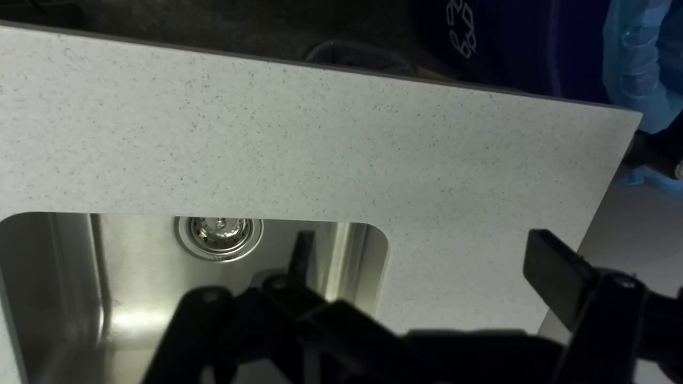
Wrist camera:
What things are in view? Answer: A speckled pale countertop, a metal sink with a drain, black gripper parts, and some blue objects at the upper right.
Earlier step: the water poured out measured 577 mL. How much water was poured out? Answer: 577 mL
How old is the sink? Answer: The photo can't show how old the sink is.
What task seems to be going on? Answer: Unclear, perhaps working at a sink
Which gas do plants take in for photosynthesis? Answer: Carbon dioxide
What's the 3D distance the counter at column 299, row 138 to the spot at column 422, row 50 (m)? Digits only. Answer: 0.949
